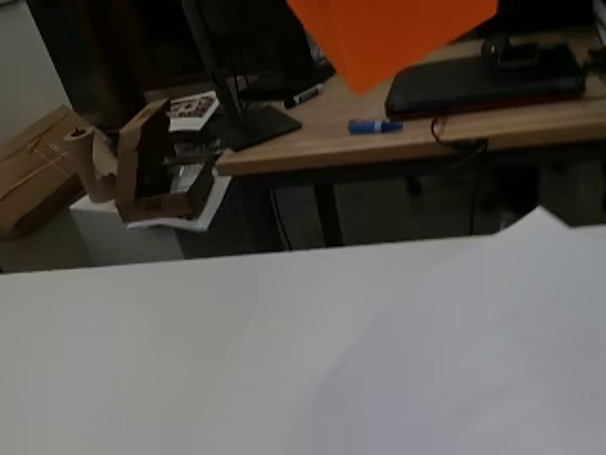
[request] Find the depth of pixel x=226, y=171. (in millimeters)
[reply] About 1179 mm
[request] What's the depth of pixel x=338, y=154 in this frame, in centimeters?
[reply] About 110.6 cm
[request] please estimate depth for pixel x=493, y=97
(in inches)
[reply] About 43.5 in
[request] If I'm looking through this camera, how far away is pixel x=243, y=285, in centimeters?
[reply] About 57.3 cm
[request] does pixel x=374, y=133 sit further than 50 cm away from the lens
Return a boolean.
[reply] True
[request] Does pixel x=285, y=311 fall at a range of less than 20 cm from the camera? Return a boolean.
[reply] False
